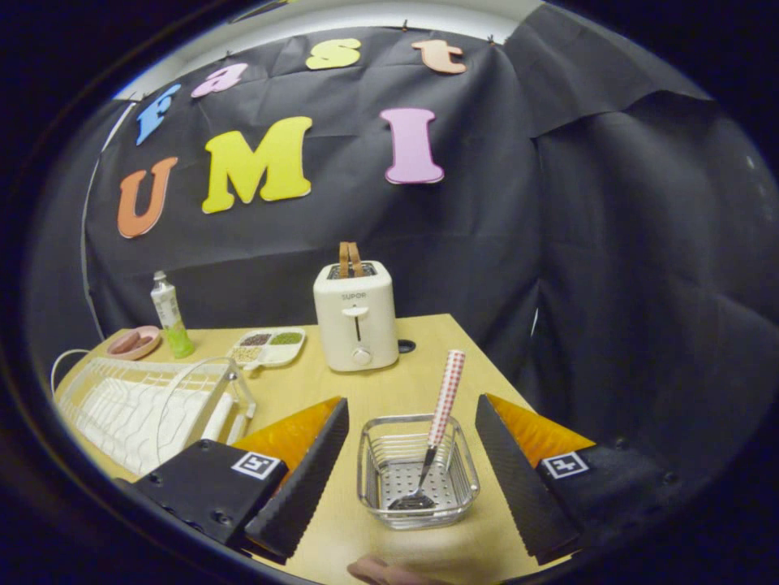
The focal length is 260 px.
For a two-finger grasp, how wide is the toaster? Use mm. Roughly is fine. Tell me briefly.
Somewhere near 120 millimeters.
